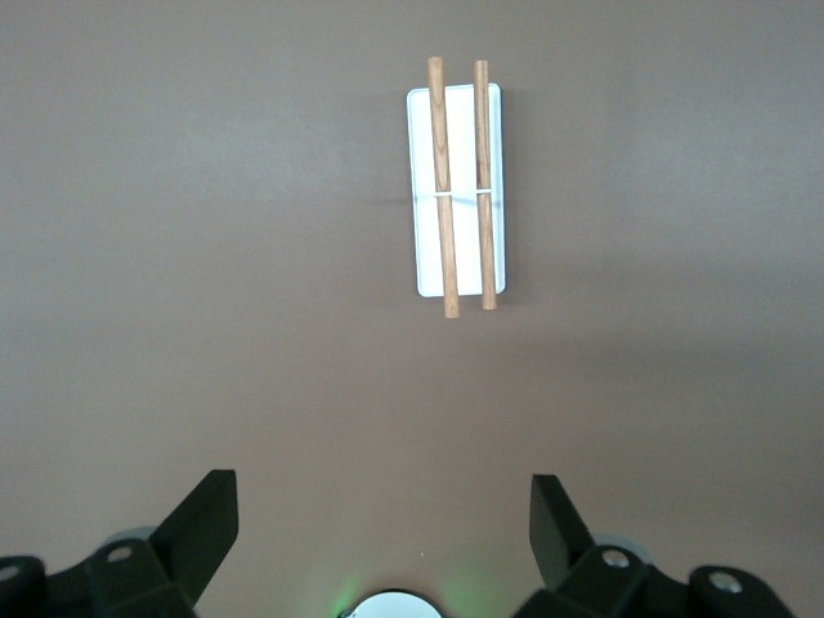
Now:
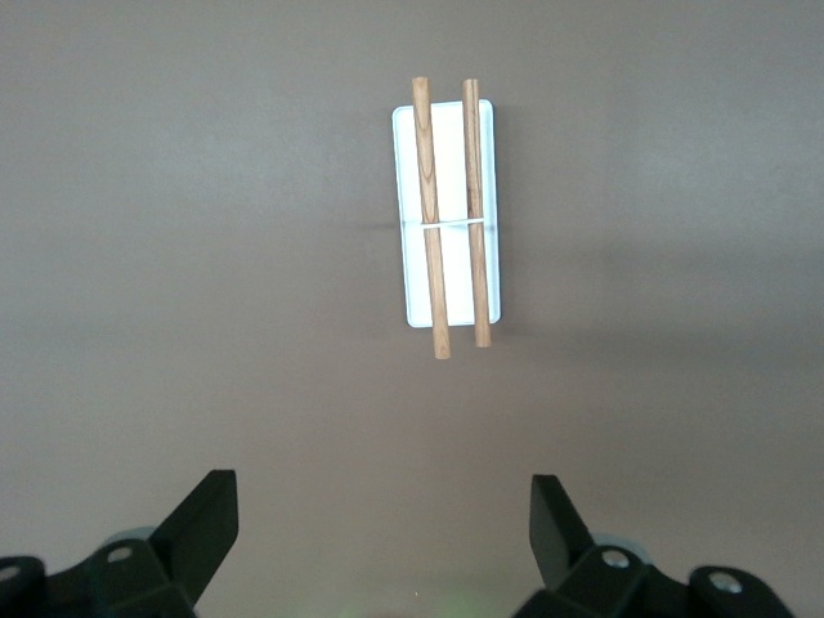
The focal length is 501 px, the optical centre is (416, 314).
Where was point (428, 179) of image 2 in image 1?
[441, 151]
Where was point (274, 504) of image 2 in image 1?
[289, 466]
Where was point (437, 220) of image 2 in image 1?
[449, 189]
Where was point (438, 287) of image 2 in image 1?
[449, 251]
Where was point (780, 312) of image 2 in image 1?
[768, 286]
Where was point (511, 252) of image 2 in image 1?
[516, 227]
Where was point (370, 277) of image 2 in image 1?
[383, 249]
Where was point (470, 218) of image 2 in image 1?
[479, 188]
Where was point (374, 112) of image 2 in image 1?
[390, 94]
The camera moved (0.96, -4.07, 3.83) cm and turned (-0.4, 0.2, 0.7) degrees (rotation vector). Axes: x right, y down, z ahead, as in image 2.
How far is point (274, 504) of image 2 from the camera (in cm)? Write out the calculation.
Match in image 1: (289, 466)
Lens distortion: small
Corrected for the turn = (289, 466) rotated by (0.4, -0.2, -0.7) degrees = (289, 464)
Parallax in y = 464 - 504 = -40 px
Pixels from centre = 464 - 314 = 150 px
Depth = (focal length * move down - pixels from centre * move ahead) / parallax = (501 * (-4.07) - 150 * 3.83) / (-40) = (-2039.07 - 574.5) / (-40) = -2613.57 / (-40) = 65.3 cm
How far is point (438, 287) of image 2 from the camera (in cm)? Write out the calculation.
Match in image 1: (449, 251)
Lens distortion: small
Corrected for the turn = (449, 251) rotated by (0.4, -0.2, -0.7) degrees = (446, 247)
Parallax in y = 247 - 287 = -40 px
Pixels from centre = 247 - 314 = -67 px
Depth = (focal length * move down - pixels from centre * move ahead) / parallax = (501 * (-4.07) - (-67) * 3.83) / (-40) = (-2039.07 - (-256.61)) / (-40) = -1782.46 / (-40) = 44.6 cm
